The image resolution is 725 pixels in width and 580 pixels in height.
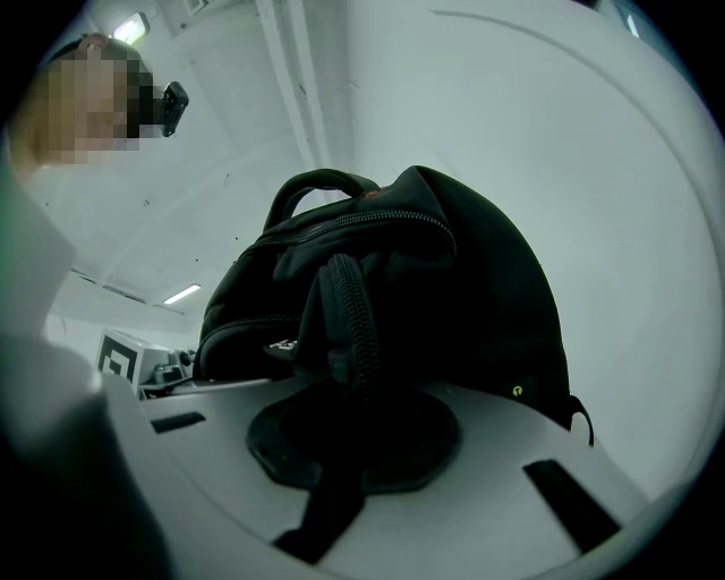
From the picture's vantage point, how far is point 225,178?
1.57 meters

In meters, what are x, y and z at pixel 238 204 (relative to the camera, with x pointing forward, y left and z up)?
(2.015, 1.792, 1.179)

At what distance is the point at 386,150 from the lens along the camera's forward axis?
0.84 m

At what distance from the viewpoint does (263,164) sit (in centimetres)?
166.0

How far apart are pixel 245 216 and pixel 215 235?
2.205 ft

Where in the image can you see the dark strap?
[346, 307]

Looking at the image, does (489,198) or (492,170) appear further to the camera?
(489,198)

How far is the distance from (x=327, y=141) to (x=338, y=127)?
1.327 ft

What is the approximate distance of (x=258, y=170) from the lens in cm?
169.8

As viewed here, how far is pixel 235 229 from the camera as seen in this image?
240.6 cm

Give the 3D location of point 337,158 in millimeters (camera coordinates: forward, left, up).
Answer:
(1817, 317, 1584)

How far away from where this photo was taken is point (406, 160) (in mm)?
719

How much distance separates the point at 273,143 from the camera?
1463mm

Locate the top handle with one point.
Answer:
(312, 187)

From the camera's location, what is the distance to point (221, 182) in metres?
1.59

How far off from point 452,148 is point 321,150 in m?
1.35

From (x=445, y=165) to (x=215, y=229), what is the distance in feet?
10.50
